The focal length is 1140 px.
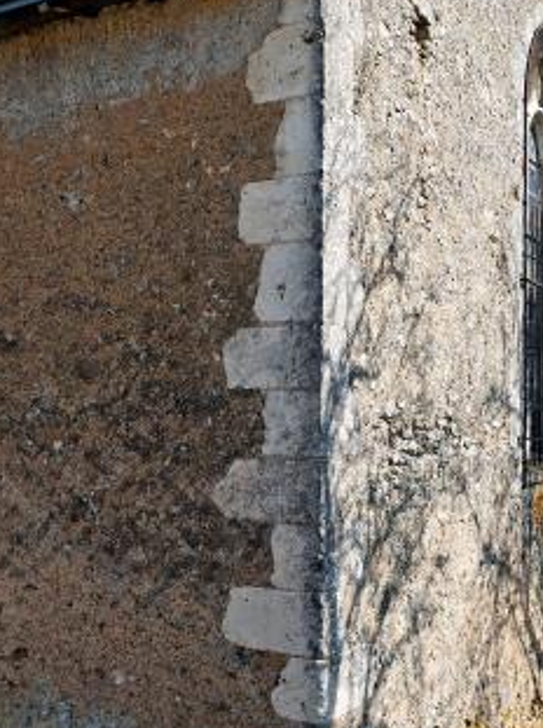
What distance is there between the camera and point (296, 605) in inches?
175

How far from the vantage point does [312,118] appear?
434 cm

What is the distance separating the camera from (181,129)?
4.70 metres

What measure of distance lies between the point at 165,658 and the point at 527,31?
4.30m

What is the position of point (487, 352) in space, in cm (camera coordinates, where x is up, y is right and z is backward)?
(8, 113, -613)

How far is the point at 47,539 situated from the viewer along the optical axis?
17.0ft

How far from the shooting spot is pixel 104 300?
4.96m

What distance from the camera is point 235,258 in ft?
15.0

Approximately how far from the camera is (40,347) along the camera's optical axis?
5186mm

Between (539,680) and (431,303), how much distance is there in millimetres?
2783

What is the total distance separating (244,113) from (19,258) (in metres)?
1.40

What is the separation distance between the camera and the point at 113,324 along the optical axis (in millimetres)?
4927

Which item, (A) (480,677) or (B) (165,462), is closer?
(B) (165,462)

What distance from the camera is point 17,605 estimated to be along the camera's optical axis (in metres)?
5.30

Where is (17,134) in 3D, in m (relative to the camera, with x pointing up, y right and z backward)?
(1.08, -1.20, -5.25)

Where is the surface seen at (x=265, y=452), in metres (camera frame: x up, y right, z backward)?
(-0.33, -0.03, -4.49)

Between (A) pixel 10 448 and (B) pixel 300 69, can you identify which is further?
(A) pixel 10 448

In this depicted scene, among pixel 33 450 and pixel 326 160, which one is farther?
pixel 33 450

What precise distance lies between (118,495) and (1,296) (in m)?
1.14

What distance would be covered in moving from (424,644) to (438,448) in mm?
842

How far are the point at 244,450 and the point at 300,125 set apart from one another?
1283 millimetres
